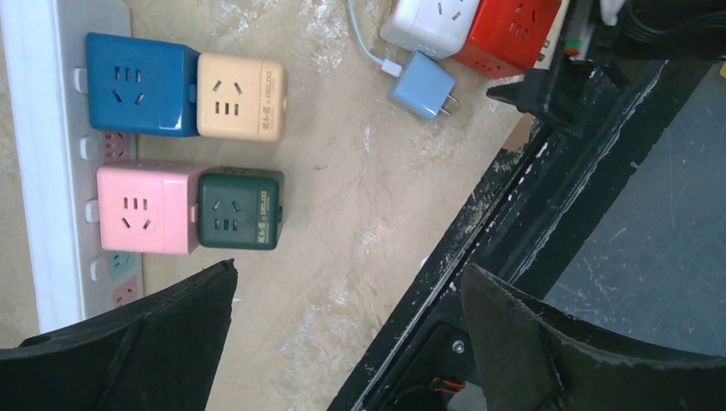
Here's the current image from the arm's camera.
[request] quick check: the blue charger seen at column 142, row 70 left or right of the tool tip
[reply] Left
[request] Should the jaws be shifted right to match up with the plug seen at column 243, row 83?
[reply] No
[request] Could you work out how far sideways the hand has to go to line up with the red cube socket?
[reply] Right 11.7 cm
